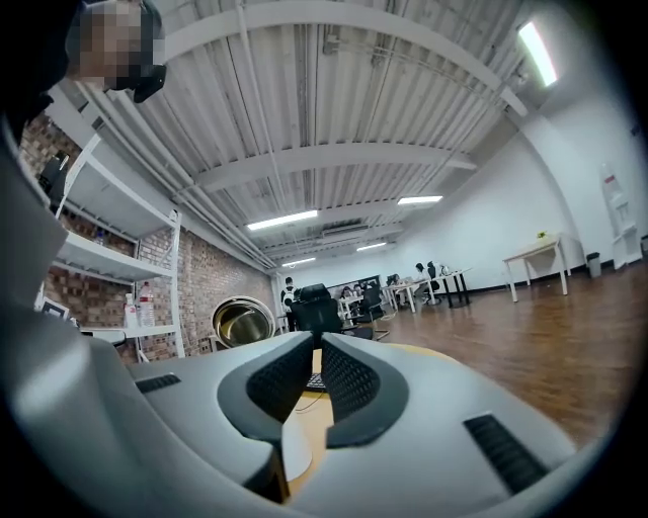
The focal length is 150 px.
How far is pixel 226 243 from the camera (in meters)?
2.93

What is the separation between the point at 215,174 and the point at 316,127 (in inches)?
55.24

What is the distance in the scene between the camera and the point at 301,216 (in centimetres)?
232.0

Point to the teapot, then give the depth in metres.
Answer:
[443, 270], 2.723 metres

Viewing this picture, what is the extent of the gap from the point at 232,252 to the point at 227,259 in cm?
26.9

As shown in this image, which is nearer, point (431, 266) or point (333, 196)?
point (333, 196)

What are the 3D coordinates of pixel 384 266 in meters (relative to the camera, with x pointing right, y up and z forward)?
(2.042, -0.272, 4.717)

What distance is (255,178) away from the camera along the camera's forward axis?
1.74 meters

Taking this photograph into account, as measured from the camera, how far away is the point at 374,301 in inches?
104.53

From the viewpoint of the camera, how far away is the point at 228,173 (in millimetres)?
1610

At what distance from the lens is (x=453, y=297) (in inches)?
127.78

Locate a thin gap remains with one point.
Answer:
(316,342)

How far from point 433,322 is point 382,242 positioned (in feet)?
9.63

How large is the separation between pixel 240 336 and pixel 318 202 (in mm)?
3065

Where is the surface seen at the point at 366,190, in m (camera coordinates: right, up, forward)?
(0.939, 1.411, 2.968)

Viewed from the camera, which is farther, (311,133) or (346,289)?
(346,289)

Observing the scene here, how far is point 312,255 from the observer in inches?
188.45

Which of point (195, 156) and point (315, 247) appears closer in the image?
point (195, 156)

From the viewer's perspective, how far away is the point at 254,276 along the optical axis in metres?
4.29
